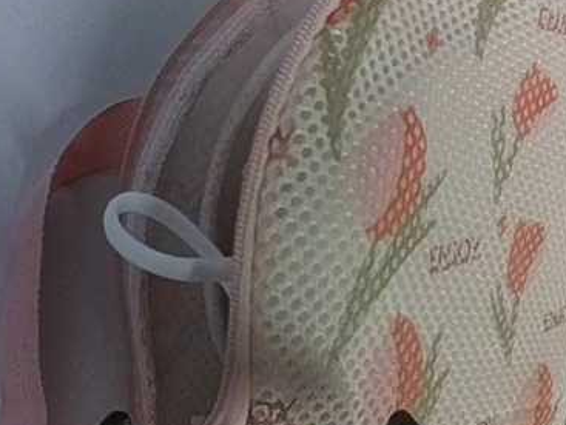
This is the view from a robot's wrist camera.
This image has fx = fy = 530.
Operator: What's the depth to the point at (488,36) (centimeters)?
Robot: About 12.4 cm.
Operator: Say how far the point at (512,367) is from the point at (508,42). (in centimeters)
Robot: About 9.3 cm.
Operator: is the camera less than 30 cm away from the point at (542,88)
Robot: Yes.
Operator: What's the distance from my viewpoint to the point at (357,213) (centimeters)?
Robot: About 10.2 cm.
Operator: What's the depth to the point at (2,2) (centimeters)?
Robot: About 12.9 cm.
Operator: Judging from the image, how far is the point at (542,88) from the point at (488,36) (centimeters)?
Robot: About 2.6 cm.
